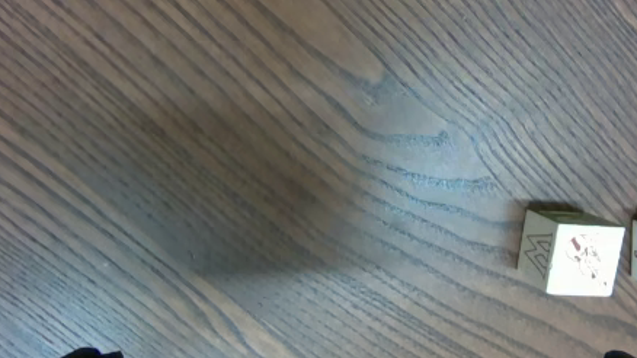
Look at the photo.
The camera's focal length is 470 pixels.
The camera is separated from the point at (x=181, y=248) by 21 centimetres.
The camera sees the point at (x=175, y=178) at a depth of 21 centimetres.
Relative to the camera, the point at (x=634, y=128) sits at a depth of 21 centimetres.
In camera coordinates, the point at (x=19, y=69) has a depth of 20 centimetres.
Along the camera's viewing axis, the point at (x=483, y=175) is 21 centimetres out.
From the look of it, the point at (x=35, y=108) is 20 centimetres from the camera.
From the look of it, the point at (x=412, y=101) is 21 centimetres from the camera.
